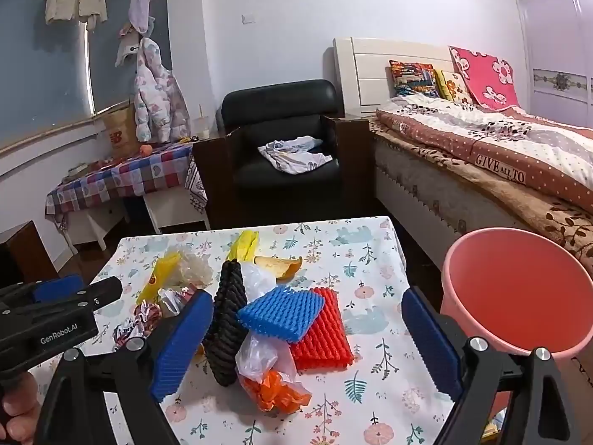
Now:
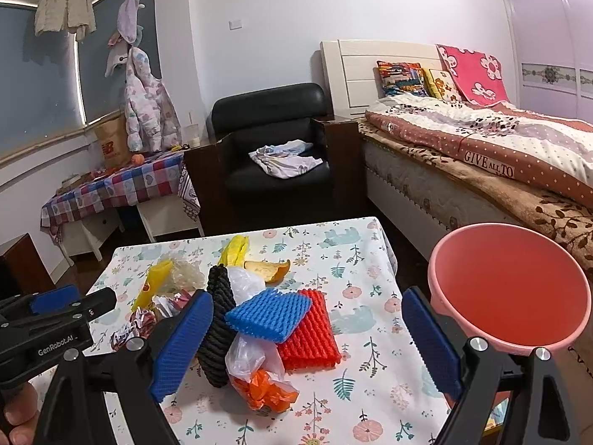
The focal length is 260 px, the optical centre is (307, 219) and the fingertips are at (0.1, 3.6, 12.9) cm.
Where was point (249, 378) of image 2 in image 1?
[261, 379]
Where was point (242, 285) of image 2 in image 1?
[254, 281]
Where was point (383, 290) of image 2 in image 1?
[396, 291]
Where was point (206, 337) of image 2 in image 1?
[216, 335]
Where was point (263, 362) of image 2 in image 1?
[275, 362]
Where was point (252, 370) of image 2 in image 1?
[264, 370]
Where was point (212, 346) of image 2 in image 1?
[223, 344]
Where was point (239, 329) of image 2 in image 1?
[252, 327]
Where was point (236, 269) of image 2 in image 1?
[247, 264]
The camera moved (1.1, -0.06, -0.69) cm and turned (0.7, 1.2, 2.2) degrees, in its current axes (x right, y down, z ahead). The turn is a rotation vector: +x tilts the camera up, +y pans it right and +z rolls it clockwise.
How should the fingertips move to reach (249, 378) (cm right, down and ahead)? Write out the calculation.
Match in image 1: (261, 379)
Lens distortion: too large to triangulate
Depth ~ 16.2 cm
Right of the camera ~ -4.2 cm
Down from the camera ~ 11.7 cm
Offset = (right, down, depth) - fingertips = (-4.2, 11.7, 16.2) - (0.1, 3.6, 12.9) = (-4.3, 8.1, 3.3) cm
Between the fingers? no
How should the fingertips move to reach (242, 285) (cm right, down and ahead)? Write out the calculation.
Match in image 1: (254, 281)
Lens distortion: small
Corrected for the turn = (254, 281) rotated by (-0.7, -1.2, -2.2) degrees = (251, 287)
Parallax in x = 251 - 242 = 9 px, too small to triangulate
Depth ~ 26.9 cm
Right of the camera ~ -7.0 cm
Down from the camera ~ 7.2 cm
Offset = (right, down, depth) - fingertips = (-7.0, 7.2, 26.9) - (0.1, 3.6, 12.9) = (-7.1, 3.6, 14.0) cm
Between the fingers? no
